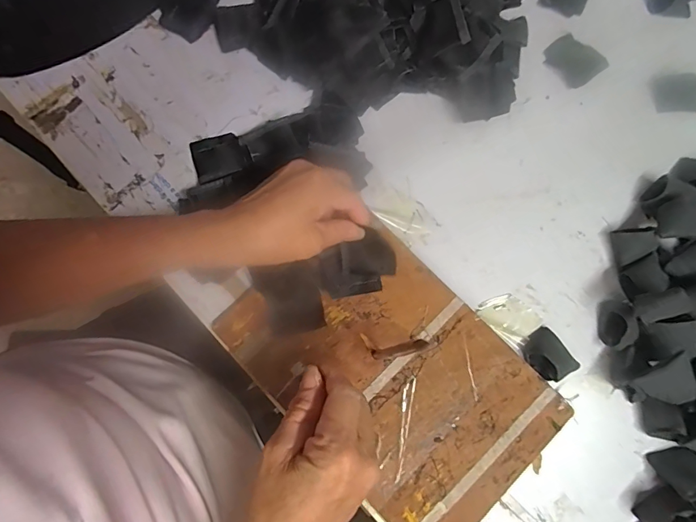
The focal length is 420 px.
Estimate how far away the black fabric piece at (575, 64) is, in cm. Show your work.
Opposite edges: (554, 41), (592, 78)
Real span ≈ 5.6 cm
Apparent span = √((592 − 554)² + (78 − 41)²) = 53 px
Distance = focal length × real span ÷ apparent span = 420 × 5.6 ÷ 53 = 44.4 cm
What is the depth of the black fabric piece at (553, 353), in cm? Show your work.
Opposite edges: (530, 333), (565, 377)
Real span ≈ 4.8 cm
Apparent span = √((565 − 530)² + (377 − 333)²) = 56 px
Distance = focal length × real span ÷ apparent span = 420 × 4.8 ÷ 56 = 36.0 cm
